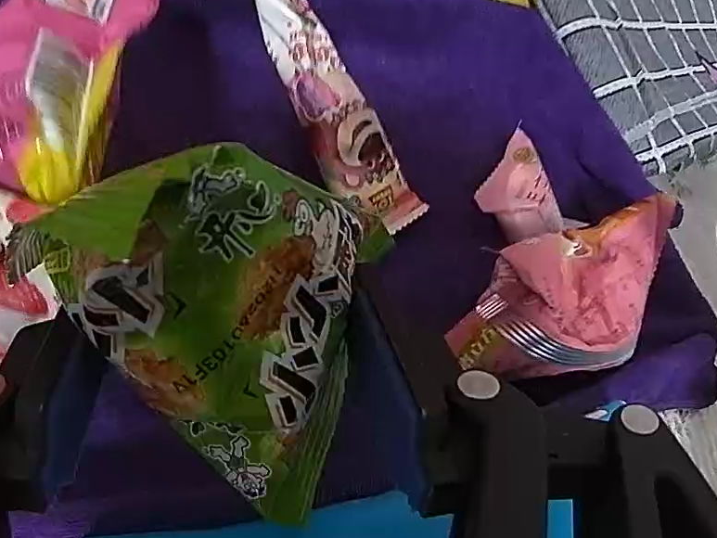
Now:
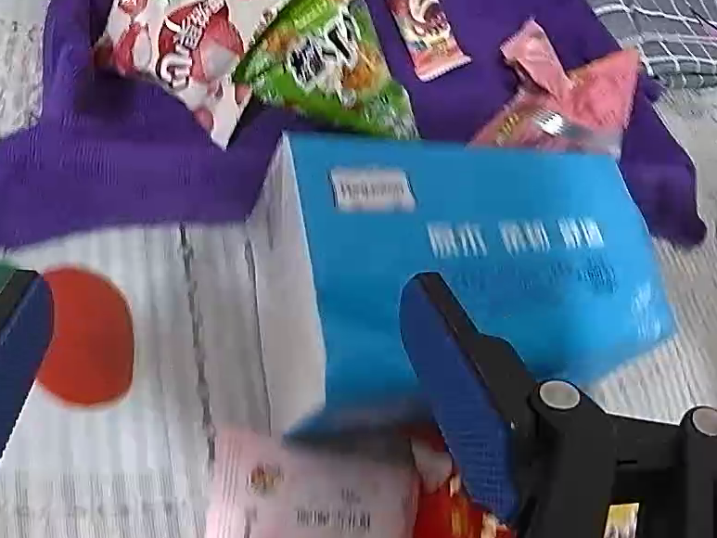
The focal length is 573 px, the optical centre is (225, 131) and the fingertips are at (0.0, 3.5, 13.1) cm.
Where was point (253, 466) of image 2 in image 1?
out of view
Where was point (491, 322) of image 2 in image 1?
out of view
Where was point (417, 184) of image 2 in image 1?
out of view
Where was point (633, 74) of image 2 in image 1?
[658, 234]
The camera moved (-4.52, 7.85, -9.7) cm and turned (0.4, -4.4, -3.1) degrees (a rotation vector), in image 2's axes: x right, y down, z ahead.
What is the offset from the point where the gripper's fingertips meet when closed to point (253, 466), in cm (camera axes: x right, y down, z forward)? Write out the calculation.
Same point in image 1: out of view, so can't triangulate
Depth by eye ≈ 15.7 cm
Right of the camera ≈ 0.9 cm
Down from the camera ≈ 10.5 cm
From the fingertips = (right, down, depth) - fingertips = (0.9, 10.5, 15.7) - (0.0, 3.5, 13.1) = (0.9, 7.0, 2.6) cm
Would the fingertips close on that exact spot? no
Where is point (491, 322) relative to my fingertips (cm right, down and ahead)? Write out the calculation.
Same point in image 1: out of view, so can't triangulate
Depth by eye ≈ 14.9 cm
Right of the camera ≈ 7.8 cm
Down from the camera ≈ 5.6 cm
From the fingertips = (right, down, depth) - fingertips = (7.8, 5.6, 14.9) - (0.0, 3.5, 13.1) = (7.8, 2.1, 1.8) cm
Would the fingertips close on that exact spot? no
